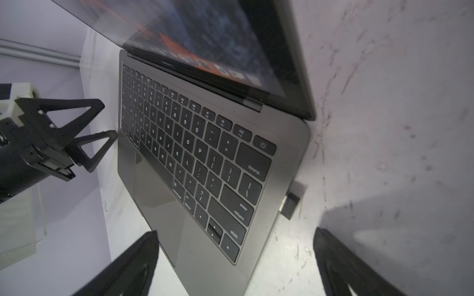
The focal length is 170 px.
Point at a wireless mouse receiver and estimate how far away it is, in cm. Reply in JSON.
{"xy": [290, 202], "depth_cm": 10.7}
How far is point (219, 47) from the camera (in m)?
0.07
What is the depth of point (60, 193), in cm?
48.0
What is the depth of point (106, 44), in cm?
31.6
